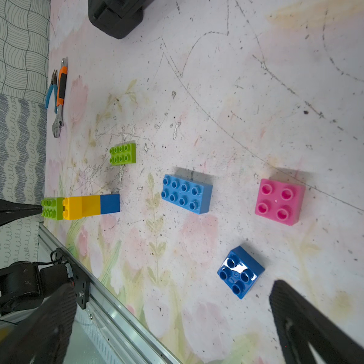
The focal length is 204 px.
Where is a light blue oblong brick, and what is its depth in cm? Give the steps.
Pixel: (185, 193)
Opposite edges: (182, 207), (189, 180)
Span in pixels = sqrt((189 - 182)^2 + (207 - 180)^2) = 28 px
Real span: about 3.2 cm
Distance from the camera = focal length * real span / span in pixels = 204 * 3.2 / 28 = 23.3 cm
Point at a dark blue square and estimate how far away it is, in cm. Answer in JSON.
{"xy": [239, 270], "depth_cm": 19.9}
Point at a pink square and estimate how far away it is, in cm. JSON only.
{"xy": [279, 202], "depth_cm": 17.5}
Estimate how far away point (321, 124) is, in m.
0.17
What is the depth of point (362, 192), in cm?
15.3
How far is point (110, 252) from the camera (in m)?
0.40
